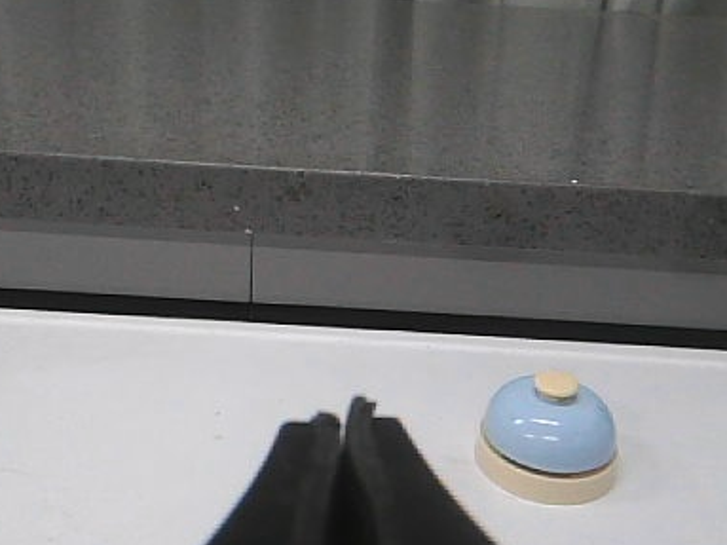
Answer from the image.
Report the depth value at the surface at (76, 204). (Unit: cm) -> That's 51.2 centimetres.
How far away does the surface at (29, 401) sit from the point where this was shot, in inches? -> It's roughly 18.0 inches from the lens.
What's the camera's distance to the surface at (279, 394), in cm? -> I'd estimate 47.9 centimetres.
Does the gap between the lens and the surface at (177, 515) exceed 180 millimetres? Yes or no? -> yes
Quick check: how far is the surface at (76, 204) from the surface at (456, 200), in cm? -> That's roughly 21.0 centimetres.
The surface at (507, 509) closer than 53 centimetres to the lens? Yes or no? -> yes
